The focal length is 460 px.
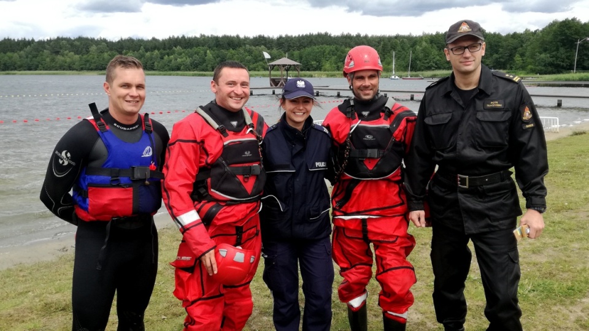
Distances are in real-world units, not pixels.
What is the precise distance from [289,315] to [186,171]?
1.46 metres

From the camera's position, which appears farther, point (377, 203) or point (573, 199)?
point (573, 199)

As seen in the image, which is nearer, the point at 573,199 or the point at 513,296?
the point at 513,296

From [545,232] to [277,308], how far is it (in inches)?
178

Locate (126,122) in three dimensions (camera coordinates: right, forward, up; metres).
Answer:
(-1.23, 3.40, 0.31)

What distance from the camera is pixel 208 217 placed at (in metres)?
3.44

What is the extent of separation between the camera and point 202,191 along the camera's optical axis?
11.4 feet

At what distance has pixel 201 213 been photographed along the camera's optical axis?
3.44 metres

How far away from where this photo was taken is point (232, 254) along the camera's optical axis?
3340 millimetres

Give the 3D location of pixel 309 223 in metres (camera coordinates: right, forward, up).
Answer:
(0.12, 3.72, -0.47)

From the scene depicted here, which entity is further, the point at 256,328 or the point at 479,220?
the point at 256,328

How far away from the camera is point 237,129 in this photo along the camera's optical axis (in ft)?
11.8

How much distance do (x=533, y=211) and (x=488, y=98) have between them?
0.89 m

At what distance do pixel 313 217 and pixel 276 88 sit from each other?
54.6 m

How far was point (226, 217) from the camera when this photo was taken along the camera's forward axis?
3457mm

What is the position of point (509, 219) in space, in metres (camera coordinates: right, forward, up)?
(1.61, 3.47, -0.40)

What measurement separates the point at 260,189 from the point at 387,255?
117cm

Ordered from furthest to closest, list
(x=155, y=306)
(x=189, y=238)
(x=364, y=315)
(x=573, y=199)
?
1. (x=573, y=199)
2. (x=155, y=306)
3. (x=364, y=315)
4. (x=189, y=238)

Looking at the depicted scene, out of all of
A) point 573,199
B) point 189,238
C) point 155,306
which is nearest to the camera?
point 189,238

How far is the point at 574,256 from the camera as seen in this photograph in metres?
5.63

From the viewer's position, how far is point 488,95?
3.46 meters

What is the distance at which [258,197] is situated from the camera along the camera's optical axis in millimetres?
3652

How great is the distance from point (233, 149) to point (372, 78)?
1.36 m
